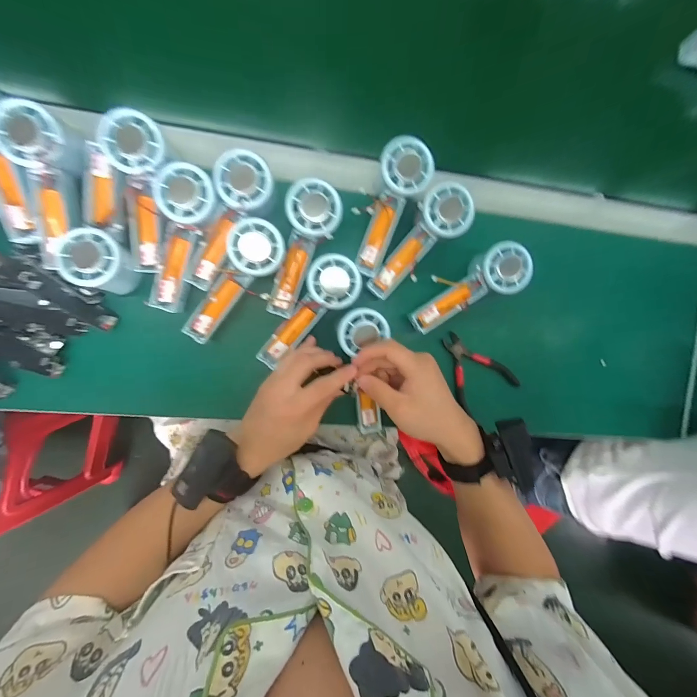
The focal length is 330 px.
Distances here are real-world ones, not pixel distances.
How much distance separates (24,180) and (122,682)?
17.17 inches

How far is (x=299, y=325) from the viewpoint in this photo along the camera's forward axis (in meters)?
0.385

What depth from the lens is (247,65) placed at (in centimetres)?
86.0

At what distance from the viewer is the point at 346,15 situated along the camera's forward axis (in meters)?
0.792

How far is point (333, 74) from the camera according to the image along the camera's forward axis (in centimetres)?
88.9

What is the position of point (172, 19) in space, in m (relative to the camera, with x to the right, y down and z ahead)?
(-0.413, -0.769, 0.772)

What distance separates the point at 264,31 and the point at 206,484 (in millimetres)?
1051

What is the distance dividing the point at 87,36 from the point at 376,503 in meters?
1.094

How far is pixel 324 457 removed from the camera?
17.57 inches

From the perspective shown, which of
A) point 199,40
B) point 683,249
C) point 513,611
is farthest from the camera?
point 199,40

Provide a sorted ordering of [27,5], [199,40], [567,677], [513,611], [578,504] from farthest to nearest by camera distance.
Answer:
[199,40] > [27,5] > [578,504] > [513,611] > [567,677]

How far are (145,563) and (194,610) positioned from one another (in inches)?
5.34

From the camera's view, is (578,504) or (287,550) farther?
(578,504)

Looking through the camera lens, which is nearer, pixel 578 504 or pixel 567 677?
pixel 567 677

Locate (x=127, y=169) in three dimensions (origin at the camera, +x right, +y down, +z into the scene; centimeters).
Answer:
(-21.9, -17.7, 32.7)

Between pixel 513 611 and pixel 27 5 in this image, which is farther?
pixel 27 5

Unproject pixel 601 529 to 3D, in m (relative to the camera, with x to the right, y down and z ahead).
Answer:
(0.421, 0.300, 0.548)

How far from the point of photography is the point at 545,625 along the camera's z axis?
0.253 m

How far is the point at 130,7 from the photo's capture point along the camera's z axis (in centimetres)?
72.8

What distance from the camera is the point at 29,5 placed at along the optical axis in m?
0.639

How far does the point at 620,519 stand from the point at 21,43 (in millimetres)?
1402

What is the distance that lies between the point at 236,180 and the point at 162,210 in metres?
0.080

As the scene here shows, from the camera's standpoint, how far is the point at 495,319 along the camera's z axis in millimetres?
626
